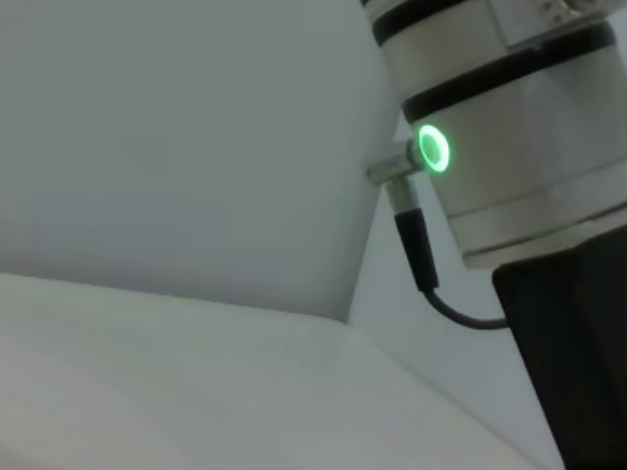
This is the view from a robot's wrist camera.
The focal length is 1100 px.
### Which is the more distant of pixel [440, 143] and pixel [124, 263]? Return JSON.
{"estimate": "pixel [124, 263]"}

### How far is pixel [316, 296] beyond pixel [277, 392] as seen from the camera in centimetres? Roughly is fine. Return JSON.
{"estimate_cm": 22}

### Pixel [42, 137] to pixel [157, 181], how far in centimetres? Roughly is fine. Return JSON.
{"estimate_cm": 10}

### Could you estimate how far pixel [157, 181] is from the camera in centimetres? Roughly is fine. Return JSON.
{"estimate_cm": 86}

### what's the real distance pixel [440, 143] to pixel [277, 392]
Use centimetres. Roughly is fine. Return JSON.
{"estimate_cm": 43}

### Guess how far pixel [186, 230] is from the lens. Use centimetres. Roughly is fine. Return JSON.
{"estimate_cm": 88}

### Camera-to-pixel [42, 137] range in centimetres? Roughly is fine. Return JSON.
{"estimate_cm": 80}

